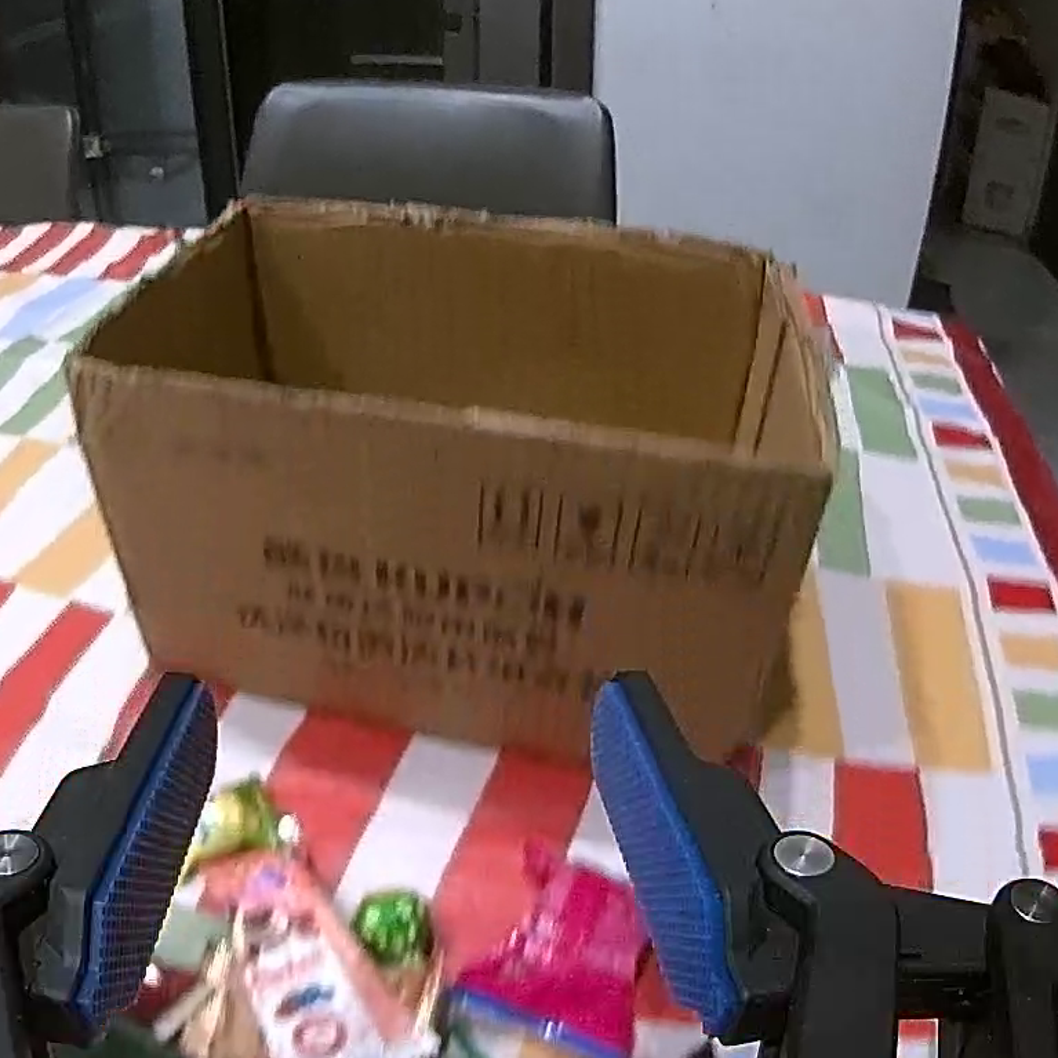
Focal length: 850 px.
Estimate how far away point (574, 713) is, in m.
0.28
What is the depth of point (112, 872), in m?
0.08
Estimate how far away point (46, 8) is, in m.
1.60
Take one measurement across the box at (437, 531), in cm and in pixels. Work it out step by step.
Physical size ≈ 20.5 cm
Opposite edges: (411, 728), (479, 215)
Apparent size = √((479 − 411)² + (728 − 215)²) = 517 px
